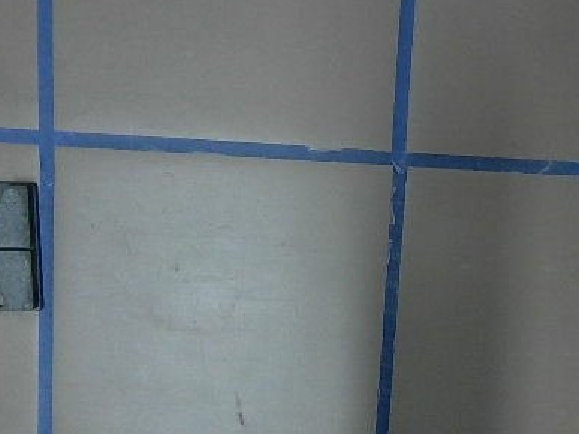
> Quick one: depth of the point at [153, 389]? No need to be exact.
About 20 inches
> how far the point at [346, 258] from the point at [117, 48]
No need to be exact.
About 8 inches
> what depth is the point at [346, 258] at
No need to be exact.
About 19 inches
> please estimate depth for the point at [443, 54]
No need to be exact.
About 18 inches
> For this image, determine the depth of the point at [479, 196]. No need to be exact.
About 19 inches
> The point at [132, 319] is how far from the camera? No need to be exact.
About 20 inches
